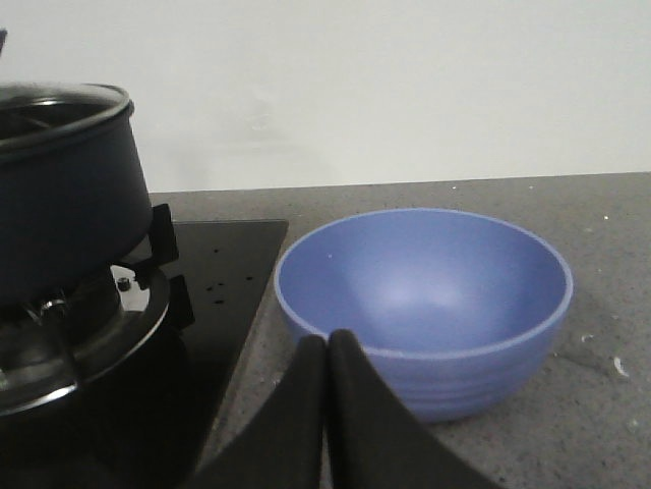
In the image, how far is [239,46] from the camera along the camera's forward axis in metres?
0.526

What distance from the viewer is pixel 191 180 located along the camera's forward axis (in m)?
0.591

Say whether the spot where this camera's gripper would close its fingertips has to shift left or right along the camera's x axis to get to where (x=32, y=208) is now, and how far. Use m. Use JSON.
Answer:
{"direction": "left", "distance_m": 0.146}

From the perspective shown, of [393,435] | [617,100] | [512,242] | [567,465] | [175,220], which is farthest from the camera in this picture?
[617,100]

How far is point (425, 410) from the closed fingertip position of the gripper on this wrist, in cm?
11.8

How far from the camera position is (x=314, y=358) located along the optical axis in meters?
0.098

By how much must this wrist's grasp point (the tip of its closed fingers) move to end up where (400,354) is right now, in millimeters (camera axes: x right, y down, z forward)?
(28, 17, 86)

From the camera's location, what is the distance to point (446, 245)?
0.329m

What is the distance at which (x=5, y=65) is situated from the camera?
534 mm

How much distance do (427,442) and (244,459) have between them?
0.025m

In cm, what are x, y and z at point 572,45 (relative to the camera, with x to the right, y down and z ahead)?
(25.7, -19.9, 53.2)

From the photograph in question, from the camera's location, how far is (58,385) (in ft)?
0.933

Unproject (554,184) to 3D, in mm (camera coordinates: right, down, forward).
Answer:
(234, -51, 520)

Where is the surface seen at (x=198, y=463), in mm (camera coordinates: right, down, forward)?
(-63, 111, 244)

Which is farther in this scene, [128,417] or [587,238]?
[587,238]

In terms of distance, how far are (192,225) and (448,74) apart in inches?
12.38

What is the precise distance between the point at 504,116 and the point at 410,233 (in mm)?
298

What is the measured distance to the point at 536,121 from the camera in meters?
0.565

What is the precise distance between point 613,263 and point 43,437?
1.279ft

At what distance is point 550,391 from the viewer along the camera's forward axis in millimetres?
268

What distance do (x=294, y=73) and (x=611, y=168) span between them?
383mm

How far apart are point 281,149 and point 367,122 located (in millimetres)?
103

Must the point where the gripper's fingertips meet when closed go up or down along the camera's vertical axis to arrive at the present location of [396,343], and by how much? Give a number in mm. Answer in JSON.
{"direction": "down", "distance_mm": 36}

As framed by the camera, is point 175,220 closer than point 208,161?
Yes

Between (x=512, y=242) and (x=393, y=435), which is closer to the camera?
(x=393, y=435)

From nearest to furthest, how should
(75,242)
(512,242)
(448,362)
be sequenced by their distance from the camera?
(448,362) → (75,242) → (512,242)

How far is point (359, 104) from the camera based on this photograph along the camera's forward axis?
21.80 inches
